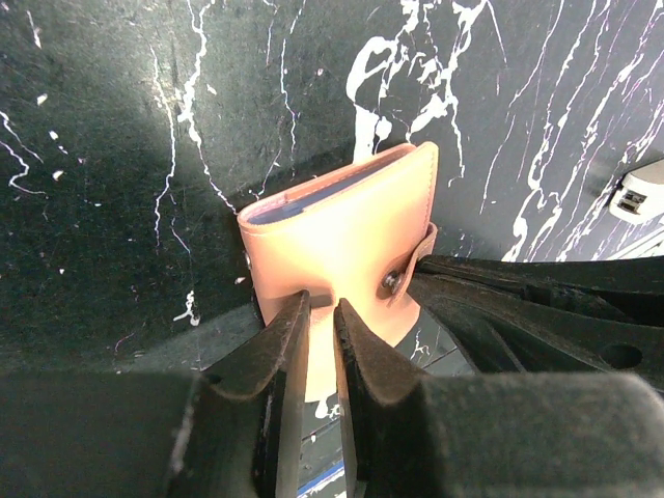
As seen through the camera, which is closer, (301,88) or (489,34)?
(301,88)

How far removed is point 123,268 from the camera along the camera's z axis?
0.11 m

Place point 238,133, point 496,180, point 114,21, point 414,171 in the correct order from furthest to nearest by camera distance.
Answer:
point 496,180 → point 414,171 → point 238,133 → point 114,21

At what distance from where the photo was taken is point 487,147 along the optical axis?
190 mm

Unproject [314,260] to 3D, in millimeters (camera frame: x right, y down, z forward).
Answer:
(-3, 3, 134)

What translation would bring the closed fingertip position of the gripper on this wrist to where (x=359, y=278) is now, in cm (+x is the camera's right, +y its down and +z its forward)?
(1.5, -0.9, 0.4)

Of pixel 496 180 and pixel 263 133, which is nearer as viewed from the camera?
pixel 263 133

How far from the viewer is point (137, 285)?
120 mm

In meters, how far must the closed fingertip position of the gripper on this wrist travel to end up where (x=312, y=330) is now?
0.01

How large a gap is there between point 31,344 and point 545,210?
0.936 ft

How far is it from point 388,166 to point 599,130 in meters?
0.20

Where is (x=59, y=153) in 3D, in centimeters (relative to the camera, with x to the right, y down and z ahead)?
(-5.9, -2.2, 9.0)

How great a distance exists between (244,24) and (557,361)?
0.434 feet

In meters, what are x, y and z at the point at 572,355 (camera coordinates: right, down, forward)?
(0.073, 0.030, 0.118)

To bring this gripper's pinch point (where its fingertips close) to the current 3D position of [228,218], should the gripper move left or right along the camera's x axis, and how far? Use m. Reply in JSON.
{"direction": "left", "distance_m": 0.028}

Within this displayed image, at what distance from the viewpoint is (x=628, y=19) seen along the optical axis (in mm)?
202

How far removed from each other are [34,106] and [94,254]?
0.04m

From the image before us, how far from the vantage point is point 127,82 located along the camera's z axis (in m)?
0.09

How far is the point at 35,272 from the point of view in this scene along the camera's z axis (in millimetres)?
100

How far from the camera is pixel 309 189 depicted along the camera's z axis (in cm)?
13.5

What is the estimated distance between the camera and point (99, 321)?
0.12 m

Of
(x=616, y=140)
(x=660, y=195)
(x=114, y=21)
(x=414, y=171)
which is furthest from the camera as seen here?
(x=660, y=195)

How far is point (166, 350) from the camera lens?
0.459 ft

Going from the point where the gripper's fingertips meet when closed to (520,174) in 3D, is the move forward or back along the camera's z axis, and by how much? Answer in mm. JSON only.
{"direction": "forward", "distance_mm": 74}

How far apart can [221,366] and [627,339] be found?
111 millimetres
